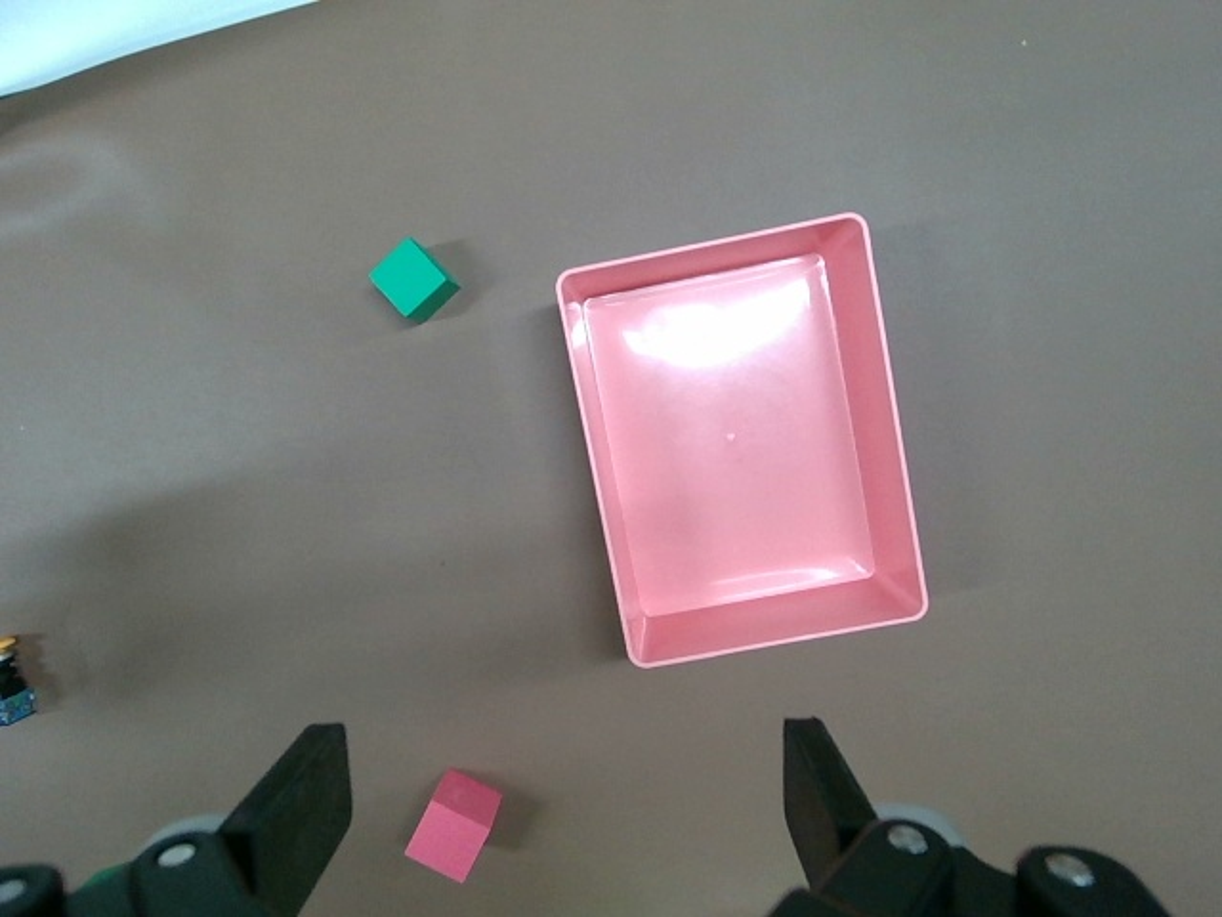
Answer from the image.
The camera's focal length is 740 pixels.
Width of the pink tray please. Roughly 25.3 cm
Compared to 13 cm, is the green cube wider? Nope
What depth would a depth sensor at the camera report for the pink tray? Roughly 66.3 cm
